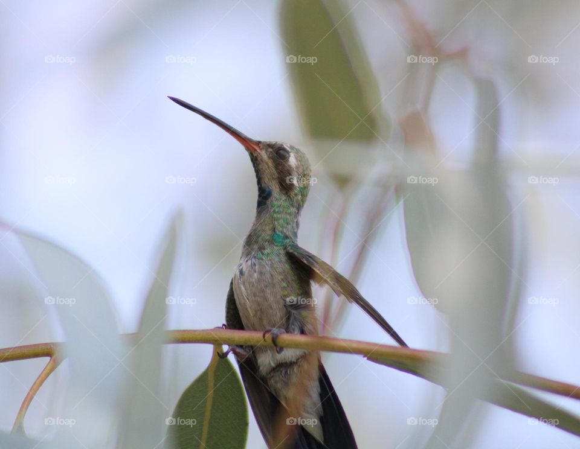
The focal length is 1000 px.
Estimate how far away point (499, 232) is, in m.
0.221
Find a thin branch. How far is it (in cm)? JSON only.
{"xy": [34, 391], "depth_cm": 21.3}
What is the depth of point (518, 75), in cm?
25.3
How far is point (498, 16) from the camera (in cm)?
26.5
